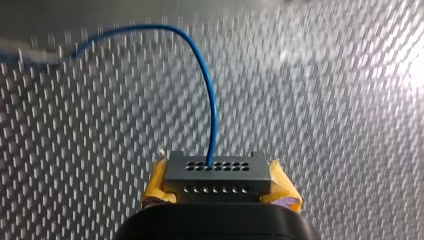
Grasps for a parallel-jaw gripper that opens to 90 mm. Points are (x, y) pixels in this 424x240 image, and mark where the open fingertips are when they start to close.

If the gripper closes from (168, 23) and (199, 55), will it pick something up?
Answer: Yes

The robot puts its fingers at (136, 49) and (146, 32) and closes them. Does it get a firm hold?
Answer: No

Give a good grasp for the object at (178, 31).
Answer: [[174, 43], [184, 25]]

